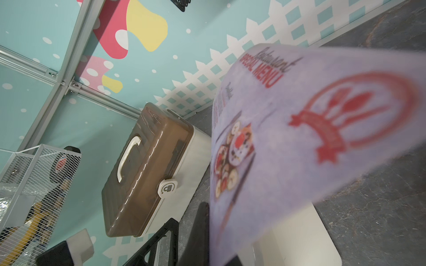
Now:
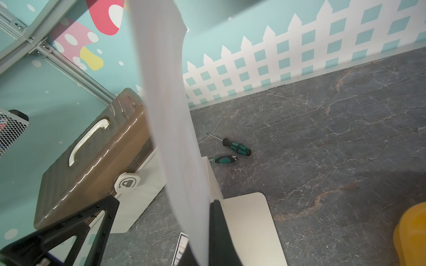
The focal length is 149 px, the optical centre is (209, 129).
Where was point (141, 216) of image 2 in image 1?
[185, 212]
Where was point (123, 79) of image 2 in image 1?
[142, 93]
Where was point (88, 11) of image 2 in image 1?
[99, 43]
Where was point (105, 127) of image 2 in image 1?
[138, 143]
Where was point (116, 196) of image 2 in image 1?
[161, 201]
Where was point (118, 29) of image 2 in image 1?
[127, 51]
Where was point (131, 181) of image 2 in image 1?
[170, 186]
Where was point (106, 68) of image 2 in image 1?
[126, 88]
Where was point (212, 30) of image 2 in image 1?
[213, 23]
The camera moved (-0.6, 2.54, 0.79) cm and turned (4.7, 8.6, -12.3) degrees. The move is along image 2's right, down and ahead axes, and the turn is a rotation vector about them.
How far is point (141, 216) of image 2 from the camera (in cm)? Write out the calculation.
Same point in image 1: (185, 212)
Lens distortion: small, but non-square pixels can throw off triangulation
Depth: about 45.6 cm
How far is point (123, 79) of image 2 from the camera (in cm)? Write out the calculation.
Same point in image 1: (142, 93)
Lens distortion: small
Corrected for the turn = (142, 93) rotated by (-4.7, -8.6, 12.3) degrees = (124, 87)
Shift in y = 87 - 79 = 8 px, too small to triangulate
Depth: about 56.5 cm
